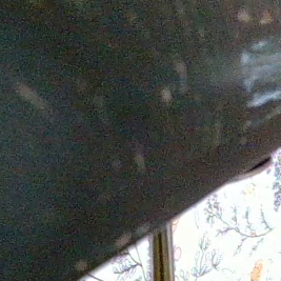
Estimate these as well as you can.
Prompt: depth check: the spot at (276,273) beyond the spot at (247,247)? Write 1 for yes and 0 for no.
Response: 1

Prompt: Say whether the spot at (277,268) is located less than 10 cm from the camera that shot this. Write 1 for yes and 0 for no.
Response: 0

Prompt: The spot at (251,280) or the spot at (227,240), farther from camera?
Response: The spot at (251,280).

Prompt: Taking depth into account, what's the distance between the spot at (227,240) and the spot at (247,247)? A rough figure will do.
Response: 4 cm.

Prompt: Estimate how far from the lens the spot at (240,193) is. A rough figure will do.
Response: 25 cm.

